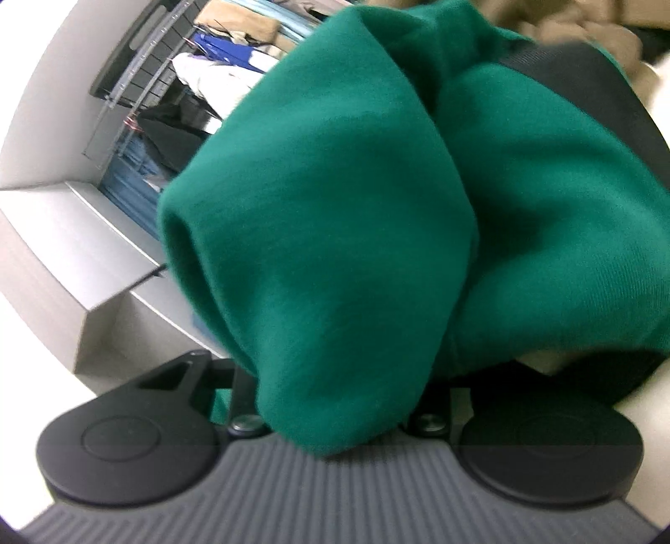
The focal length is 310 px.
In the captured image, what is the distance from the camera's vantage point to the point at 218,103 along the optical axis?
115.6 cm

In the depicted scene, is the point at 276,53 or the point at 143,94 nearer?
the point at 276,53

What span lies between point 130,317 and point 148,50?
163.2 centimetres

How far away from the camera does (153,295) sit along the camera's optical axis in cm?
156.2

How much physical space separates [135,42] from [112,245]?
1.393 metres

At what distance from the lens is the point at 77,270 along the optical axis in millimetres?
1212

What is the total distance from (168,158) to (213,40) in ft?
1.925

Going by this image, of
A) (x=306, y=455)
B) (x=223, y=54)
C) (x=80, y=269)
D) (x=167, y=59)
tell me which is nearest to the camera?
(x=306, y=455)

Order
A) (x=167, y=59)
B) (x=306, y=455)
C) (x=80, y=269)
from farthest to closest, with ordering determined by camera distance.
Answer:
(x=167, y=59) → (x=80, y=269) → (x=306, y=455)

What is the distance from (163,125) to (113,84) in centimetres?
103.1

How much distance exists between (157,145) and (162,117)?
0.135m

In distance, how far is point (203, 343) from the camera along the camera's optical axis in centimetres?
151.4

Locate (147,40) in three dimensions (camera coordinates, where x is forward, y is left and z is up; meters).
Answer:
(1.289, 1.204, 1.405)

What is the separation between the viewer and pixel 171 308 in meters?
1.581

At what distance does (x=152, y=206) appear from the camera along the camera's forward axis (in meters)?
2.156

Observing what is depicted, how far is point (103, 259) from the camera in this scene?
145.5 centimetres

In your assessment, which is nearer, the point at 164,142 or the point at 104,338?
the point at 164,142

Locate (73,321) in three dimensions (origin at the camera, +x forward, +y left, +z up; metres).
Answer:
(1.061, 1.257, -0.269)

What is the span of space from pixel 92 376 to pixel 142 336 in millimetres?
416

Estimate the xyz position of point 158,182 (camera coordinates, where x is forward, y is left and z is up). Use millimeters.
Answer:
(1680, 1137, 516)

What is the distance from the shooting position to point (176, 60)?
1.124m

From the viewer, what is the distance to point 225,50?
1.042 meters

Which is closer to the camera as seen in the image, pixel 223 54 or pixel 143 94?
pixel 223 54
